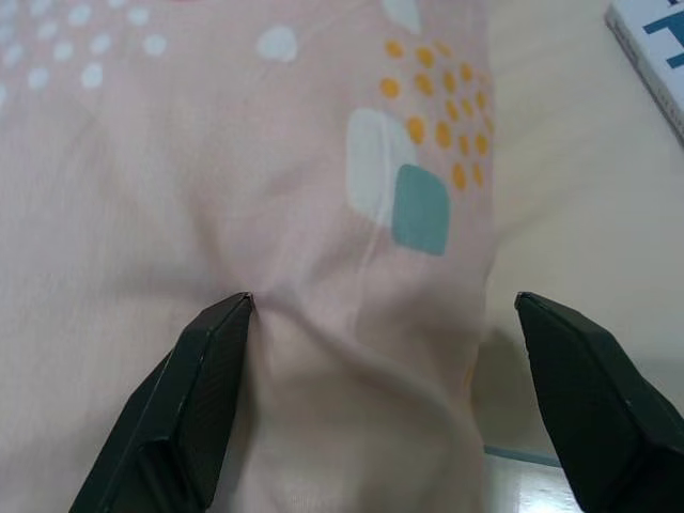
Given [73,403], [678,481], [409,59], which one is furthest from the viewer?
[409,59]

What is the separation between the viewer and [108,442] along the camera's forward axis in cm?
6.5

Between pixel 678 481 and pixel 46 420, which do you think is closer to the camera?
pixel 678 481

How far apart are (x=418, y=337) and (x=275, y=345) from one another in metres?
0.032

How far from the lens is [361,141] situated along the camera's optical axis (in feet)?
0.322

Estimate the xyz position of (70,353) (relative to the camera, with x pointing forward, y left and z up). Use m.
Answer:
(0.092, 0.059, -0.023)

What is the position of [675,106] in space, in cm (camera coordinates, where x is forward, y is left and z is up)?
(20.9, -16.2, 6.9)

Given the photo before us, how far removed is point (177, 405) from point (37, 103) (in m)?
0.096

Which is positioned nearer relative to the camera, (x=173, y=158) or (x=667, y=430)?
(x=667, y=430)

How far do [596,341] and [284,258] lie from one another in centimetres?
6.5

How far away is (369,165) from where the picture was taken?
0.096 metres

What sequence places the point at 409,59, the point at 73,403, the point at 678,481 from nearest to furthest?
1. the point at 678,481
2. the point at 73,403
3. the point at 409,59

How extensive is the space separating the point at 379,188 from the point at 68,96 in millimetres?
86

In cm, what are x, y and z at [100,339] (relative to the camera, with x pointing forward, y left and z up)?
(9.3, 5.3, -2.0)

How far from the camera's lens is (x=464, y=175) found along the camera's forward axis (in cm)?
13.3

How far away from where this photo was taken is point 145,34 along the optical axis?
11.3 centimetres

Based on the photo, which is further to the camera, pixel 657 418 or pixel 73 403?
pixel 73 403

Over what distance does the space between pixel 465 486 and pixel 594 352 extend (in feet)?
0.169

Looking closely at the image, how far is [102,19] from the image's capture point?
0.119 m

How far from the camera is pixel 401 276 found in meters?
0.094

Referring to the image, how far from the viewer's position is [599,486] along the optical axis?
73 millimetres

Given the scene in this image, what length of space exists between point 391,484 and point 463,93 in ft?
0.400

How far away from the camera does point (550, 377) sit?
0.092 m
